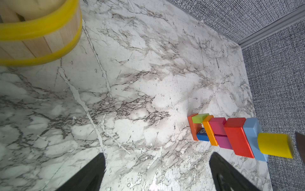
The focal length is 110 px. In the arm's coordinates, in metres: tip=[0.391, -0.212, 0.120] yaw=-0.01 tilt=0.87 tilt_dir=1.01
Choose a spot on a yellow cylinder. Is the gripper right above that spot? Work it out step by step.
Yellow cylinder: at (275, 145)
Where the gripper would land: (121, 143)
Gap right in the picture ≈ 0.172 m
Gap up in the picture ≈ 0.002 m
Picture right, in the arm's axes = (cos(yaw), sin(yaw)) = (cos(-0.01), sin(-0.01)) = (1.000, -0.010)
Picture up, in the arm's axes = (-sin(yaw), cos(yaw)) = (0.010, 1.000)
Move = gap right × picture right + gap up × picture up = 0.172 × (1.000, -0.010) + 0.002 × (0.010, 1.000) = (0.172, 0.000) m
Target = tip + move = (0.391, -0.212) + (0.172, 0.000) = (0.563, -0.212) m
Length of the move = √(0.172² + 0.000²) = 0.172 m
Lined up (within 0.02 m)? 0.172 ≥ 0.02, so no
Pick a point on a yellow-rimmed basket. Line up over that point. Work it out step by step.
Yellow-rimmed basket: at (41, 28)
Where the gripper would land: (121, 143)
Gap right in the picture ≈ -0.106 m
Gap up in the picture ≈ 0.120 m
Picture right, in the arm's axes = (cos(yaw), sin(yaw)) = (cos(-0.01), sin(-0.01)) = (1.000, -0.010)
Picture up, in the arm's axes = (-sin(yaw), cos(yaw)) = (0.010, 1.000)
Move = gap right × picture right + gap up × picture up = -0.106 × (1.000, -0.010) + 0.120 × (0.010, 1.000) = (-0.105, 0.121) m
Target = tip + move = (0.391, -0.212) + (-0.105, 0.121) = (0.286, -0.091) m
Length of the move = √((-0.105)² + 0.121²) = 0.160 m
Lined up before moving (within 0.02 m)? 0.160 ≥ 0.02, so no
